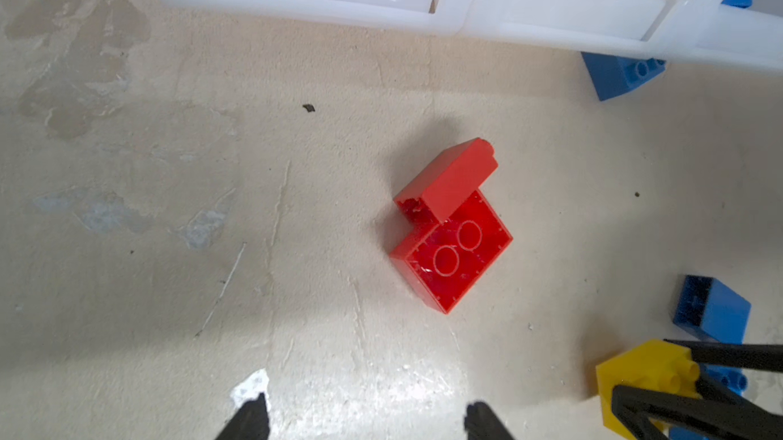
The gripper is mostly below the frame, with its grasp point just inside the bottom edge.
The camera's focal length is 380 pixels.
Question: Work out how far the gripper fingertips are from the red lego at x=456, y=241. In centimeters, please.
Answer: Around 9.5 cm.

Question: Side offset from my fingertips to the small blue lego at x=713, y=312, in centimeters?
Answer: Right 20.6 cm.

Question: What's the z-distance of the small blue lego at x=713, y=312 from the camera, in centimeters?
Answer: Around 22.6 cm.

